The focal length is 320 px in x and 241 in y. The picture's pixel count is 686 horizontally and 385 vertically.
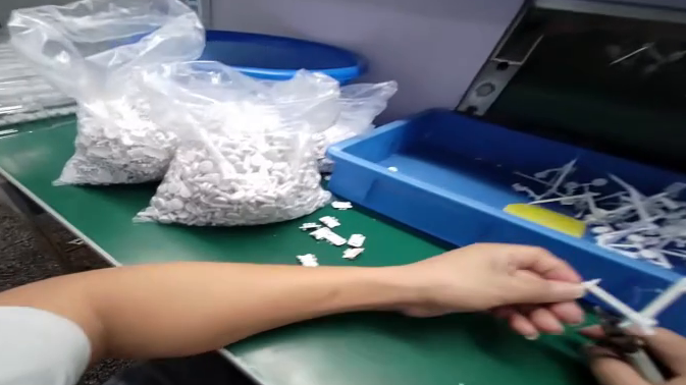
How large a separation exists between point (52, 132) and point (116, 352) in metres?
0.537

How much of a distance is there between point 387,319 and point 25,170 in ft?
1.936

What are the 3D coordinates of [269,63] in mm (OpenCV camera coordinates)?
(-157, -337, 724)

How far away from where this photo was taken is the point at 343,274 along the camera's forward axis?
227mm

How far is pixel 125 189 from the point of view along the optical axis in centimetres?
35.7

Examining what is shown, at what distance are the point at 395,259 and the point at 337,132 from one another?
0.280 m

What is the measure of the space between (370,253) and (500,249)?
0.120m

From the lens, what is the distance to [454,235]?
393 millimetres

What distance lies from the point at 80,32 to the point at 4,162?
308mm

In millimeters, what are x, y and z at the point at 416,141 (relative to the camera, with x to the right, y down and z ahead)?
(130, -116, 693)

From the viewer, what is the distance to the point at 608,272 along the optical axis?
33.8cm

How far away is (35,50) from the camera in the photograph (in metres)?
0.272

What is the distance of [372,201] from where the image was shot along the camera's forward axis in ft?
1.389

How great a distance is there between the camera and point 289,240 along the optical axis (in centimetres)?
34.8

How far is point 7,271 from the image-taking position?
104.8 centimetres

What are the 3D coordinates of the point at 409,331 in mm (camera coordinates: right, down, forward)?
(58, 157, 263)

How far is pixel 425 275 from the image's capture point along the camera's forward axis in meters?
0.239
